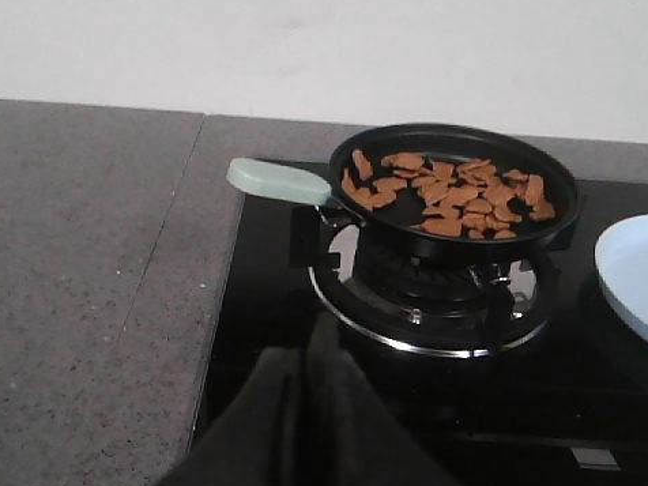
Q1. Do you think the meat at pixel x=455, y=192 or the pale green handle at pixel x=279, y=181 is closer to the camera?
A1. I'd say the pale green handle.

Q2. What's the range from the camera to the black frying pan at pixel x=564, y=219?
A2. Somewhere near 16.2 in.

Q3. How much distance separates the camera from the surface at x=138, y=210?
A3. 21.7 in from the camera.

